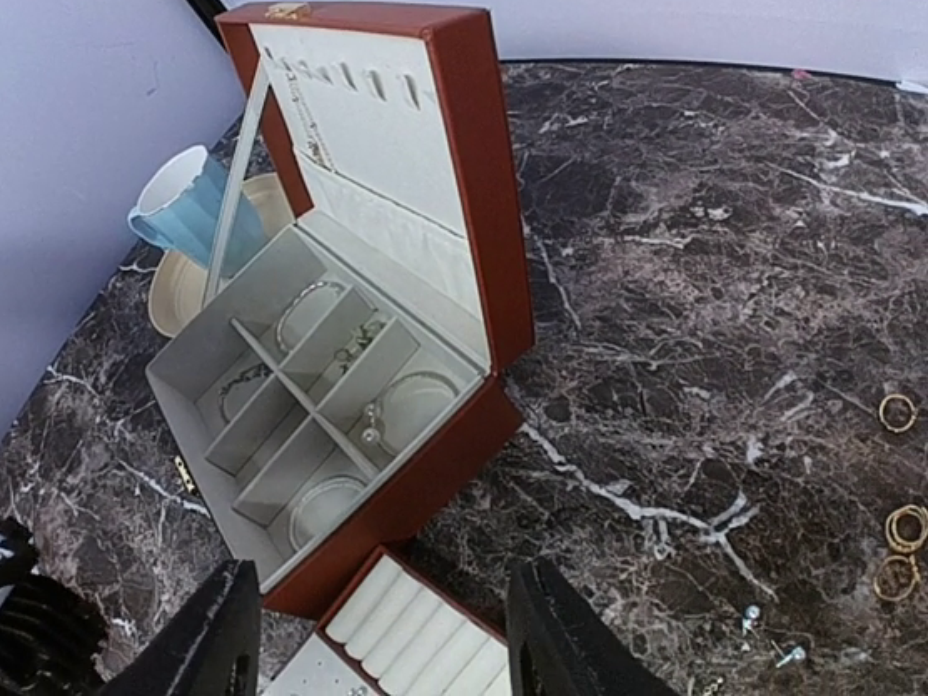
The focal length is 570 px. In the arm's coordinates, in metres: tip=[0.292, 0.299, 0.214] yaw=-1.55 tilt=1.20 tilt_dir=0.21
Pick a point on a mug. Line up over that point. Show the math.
Mug: pixel (172, 216)
Spot straight below the gripper: (567, 649)
Gap right in the picture ~ -0.242 m
Gap up in the picture ~ 0.323 m
Picture right, in the arm's axes = (cos(yaw), sin(yaw)) = (cos(-1.55), sin(-1.55)) = (0.021, -1.000)
Picture up, in the arm's axes = (-sin(yaw), cos(yaw)) = (1.000, 0.021)
Move = gap right * picture right + gap up * picture up = -0.242 * (0.021, -1.000) + 0.323 * (1.000, 0.021) = (0.318, 0.249) m
Goal = tip + move = (0.292, 0.299) + (0.318, 0.249) = (0.610, 0.548) m
Length of the move = sqrt(0.318**2 + 0.249**2) = 0.404 m
Already lined up (within 0.02 m)? 0.404 >= 0.02, so no
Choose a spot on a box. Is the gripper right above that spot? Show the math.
Box: pixel (394, 70)
Spot straight below the gripper: (567, 649)
Gap right in the picture ~ 0.000 m
Gap up in the picture ~ 0.207 m
Picture right, in the arm's axes = (cos(yaw), sin(yaw)) = (cos(-1.55), sin(-1.55)) = (0.021, -1.000)
Picture up, in the arm's axes = (-sin(yaw), cos(yaw)) = (1.000, 0.021)
Move = gap right * picture right + gap up * picture up = 0.000 * (0.021, -1.000) + 0.207 * (1.000, 0.021) = (0.207, 0.004) m
Goal = tip + move = (0.292, 0.299) + (0.207, 0.004) = (0.499, 0.303) m
Length of the move = sqrt(0.207**2 + 0.004**2) = 0.207 m
Lined up (within 0.02 m)? 0.207 >= 0.02, so no
